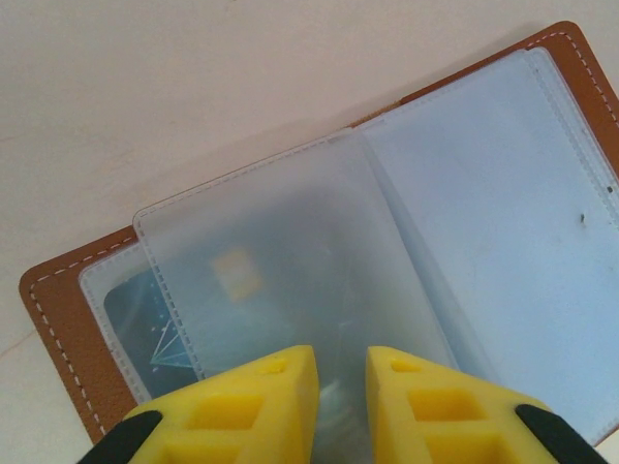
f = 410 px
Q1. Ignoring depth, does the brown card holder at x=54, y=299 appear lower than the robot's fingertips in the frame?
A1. no

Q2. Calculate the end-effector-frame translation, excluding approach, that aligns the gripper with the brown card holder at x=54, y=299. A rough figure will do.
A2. left by 65 mm; up by 14 mm

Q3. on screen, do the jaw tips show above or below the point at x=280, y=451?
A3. above

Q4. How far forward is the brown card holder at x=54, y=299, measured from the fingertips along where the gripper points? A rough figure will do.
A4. 5 mm

